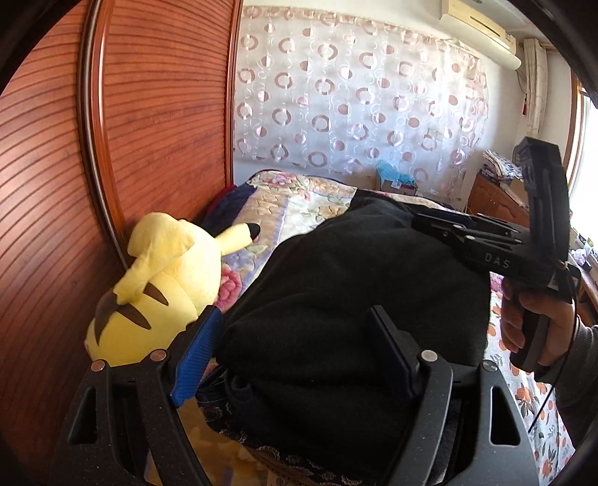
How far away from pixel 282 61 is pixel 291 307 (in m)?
1.866

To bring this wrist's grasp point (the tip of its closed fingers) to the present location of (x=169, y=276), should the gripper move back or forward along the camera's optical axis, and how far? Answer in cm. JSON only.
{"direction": "forward", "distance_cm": 21.6}

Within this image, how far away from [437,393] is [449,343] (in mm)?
48

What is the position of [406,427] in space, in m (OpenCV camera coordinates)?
(0.031, 0.048, 0.044)

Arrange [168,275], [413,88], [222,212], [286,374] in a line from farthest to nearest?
[413,88], [222,212], [168,275], [286,374]

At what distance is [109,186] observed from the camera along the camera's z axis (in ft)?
1.104

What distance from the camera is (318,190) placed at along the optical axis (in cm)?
110.0

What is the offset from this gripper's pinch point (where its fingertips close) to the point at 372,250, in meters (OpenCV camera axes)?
(0.047, -0.036, 0.001)

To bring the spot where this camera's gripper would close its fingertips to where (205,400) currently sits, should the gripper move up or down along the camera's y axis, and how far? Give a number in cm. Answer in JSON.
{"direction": "down", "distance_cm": 4.7}

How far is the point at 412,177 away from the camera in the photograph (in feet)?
5.450

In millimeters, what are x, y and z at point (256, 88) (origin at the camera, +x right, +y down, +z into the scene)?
(-290, -1264, 1436)

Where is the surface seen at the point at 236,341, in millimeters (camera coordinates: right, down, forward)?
(-25, 39, 94)

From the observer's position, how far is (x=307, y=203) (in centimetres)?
96.8

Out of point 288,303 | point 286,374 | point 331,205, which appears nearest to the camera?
point 286,374

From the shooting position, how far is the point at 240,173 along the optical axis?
6.226ft

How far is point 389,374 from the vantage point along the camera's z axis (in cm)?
7.3

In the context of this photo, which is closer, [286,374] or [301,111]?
[286,374]

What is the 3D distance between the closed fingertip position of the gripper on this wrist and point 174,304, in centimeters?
28.1

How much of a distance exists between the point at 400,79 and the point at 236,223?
5.460 feet

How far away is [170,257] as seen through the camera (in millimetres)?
340

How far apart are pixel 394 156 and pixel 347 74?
76.4 cm

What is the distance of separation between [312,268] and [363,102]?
70.88 inches

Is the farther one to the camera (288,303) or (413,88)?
(413,88)

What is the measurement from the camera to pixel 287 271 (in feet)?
0.426

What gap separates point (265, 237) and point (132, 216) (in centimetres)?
36.0

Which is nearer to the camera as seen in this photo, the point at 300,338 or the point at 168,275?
the point at 300,338

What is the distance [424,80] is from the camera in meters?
1.188
